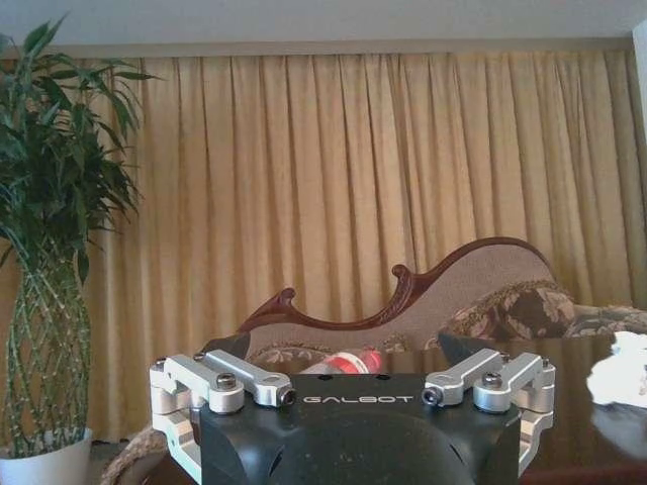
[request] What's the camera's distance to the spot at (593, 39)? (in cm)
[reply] 249.6 cm.
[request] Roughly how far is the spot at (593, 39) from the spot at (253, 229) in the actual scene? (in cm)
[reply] 246.0 cm.
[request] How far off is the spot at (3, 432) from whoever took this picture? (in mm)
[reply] 1629 mm.
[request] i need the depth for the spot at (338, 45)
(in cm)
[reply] 242.2 cm.
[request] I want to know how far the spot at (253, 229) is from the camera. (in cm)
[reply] 241.5 cm.
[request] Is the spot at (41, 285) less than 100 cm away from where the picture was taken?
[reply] No.
